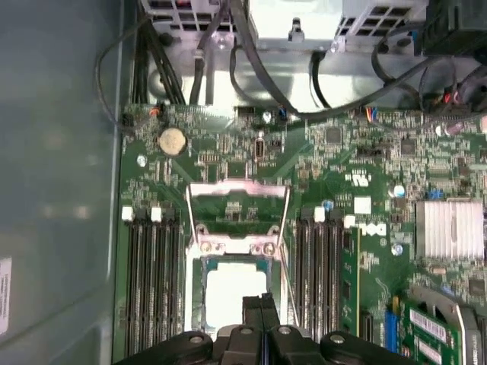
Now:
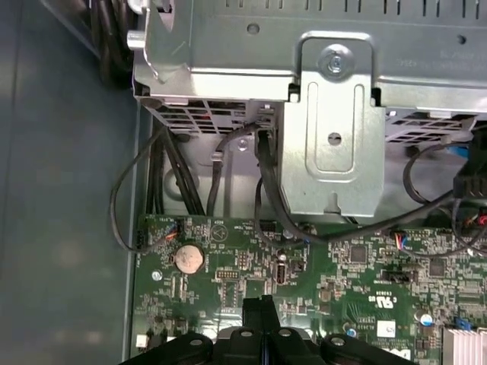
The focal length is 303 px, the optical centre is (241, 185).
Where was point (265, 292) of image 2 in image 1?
[246, 173]
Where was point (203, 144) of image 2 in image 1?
[185, 47]
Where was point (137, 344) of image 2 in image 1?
[123, 216]
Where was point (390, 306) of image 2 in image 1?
[366, 183]
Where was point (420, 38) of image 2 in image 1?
out of view
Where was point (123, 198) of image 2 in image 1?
[108, 77]
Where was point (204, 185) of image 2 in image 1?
[187, 85]
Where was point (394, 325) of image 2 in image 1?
[370, 202]
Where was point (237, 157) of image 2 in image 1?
[217, 55]
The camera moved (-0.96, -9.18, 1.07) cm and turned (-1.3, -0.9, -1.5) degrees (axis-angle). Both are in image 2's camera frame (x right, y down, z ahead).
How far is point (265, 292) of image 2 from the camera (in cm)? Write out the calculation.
Same point in image 1: (246, 173)
Lens distortion: small
With the camera's turn undone = (246, 173) rotated by (1.3, 0.9, 1.5) degrees = (251, 166)
Disparity in y = 166 - 292 = -126 px
Pixels from centre = 166 - 185 = -19 px
Depth = (focal length * move down - pixels from centre * move ahead) / disparity = (303 * (-9.18) - (-19) * 1.07) / (-126) = (-2781.54 - (-20.33)) / (-126) = -2761.21 / (-126) = 21.9 cm
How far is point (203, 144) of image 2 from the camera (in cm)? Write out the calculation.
Same point in image 1: (185, 47)
Lens distortion: small
With the camera's turn undone = (185, 47) rotated by (1.3, 0.9, 1.5) degrees = (193, 38)
Disparity in y = 38 - 144 = -106 px
Pixels from centre = 38 - 185 = -147 px
Depth = (focal length * move down - pixels from centre * move ahead) / disparity = (303 * (-9.18) - (-147) * 1.07) / (-106) = (-2781.54 - (-157.29)) / (-106) = -2624.25 / (-106) = 24.8 cm
